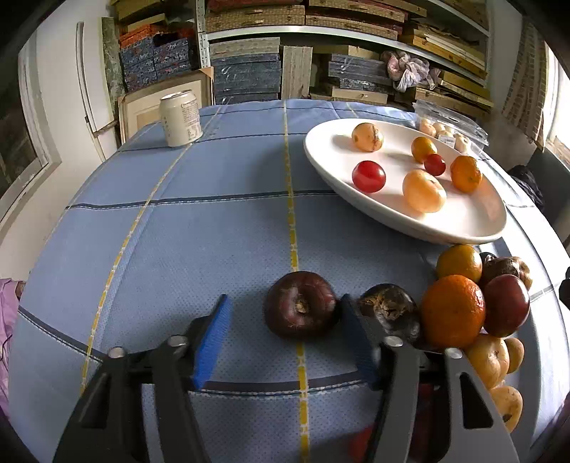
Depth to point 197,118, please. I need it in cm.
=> Approx. 29.4 cm.
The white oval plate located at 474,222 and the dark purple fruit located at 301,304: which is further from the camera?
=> The white oval plate.
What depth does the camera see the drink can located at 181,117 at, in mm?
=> Approx. 268 mm.
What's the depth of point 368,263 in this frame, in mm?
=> Approx. 155 mm.
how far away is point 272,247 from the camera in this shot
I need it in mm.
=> Approx. 166 mm.
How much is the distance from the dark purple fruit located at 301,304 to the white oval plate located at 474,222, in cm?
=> Approx. 21.4 cm.
